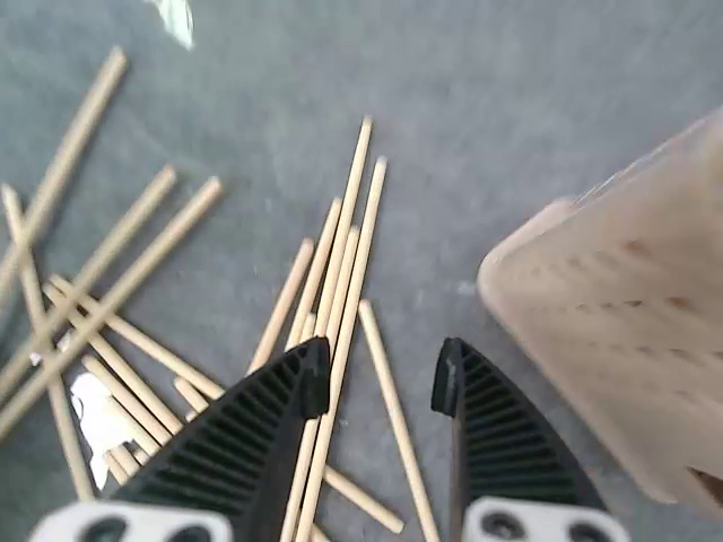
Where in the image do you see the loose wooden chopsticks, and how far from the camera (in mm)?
[339,271], 243 mm

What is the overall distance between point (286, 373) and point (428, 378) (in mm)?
135

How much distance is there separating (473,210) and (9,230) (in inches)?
8.69

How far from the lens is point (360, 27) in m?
0.27

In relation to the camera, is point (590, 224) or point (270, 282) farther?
point (270, 282)

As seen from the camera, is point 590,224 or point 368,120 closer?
point 590,224

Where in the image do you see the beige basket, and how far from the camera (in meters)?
[610,328], 0.154 meters

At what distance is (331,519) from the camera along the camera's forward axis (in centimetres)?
22.9

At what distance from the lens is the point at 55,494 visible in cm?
22.4

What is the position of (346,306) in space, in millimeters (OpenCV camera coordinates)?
(-13, 17, 240)

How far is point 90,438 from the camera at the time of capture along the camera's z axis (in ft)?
0.74

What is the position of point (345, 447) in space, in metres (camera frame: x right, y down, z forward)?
(-0.013, 0.081, 0.233)

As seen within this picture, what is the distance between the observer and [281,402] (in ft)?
0.35

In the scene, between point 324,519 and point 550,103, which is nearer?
point 324,519

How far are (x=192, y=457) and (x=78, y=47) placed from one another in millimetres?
249

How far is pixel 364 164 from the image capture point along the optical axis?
0.25 m

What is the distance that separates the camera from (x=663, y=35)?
274 millimetres

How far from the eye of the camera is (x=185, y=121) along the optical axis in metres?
0.25

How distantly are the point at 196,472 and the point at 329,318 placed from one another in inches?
6.12
